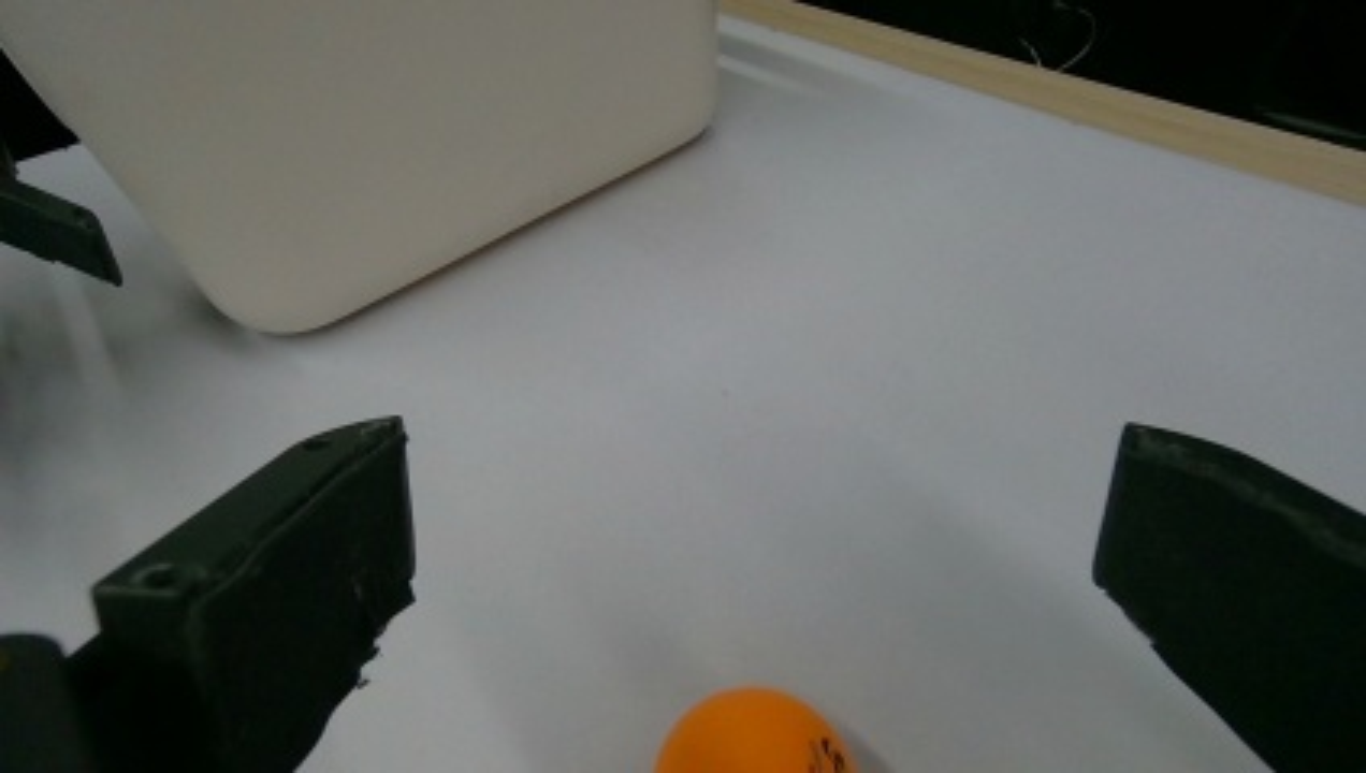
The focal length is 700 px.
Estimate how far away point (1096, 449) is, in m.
0.204
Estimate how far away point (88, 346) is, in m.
0.282
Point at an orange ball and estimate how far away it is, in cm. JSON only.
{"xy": [752, 732], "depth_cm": 12.7}
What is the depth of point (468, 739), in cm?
16.5
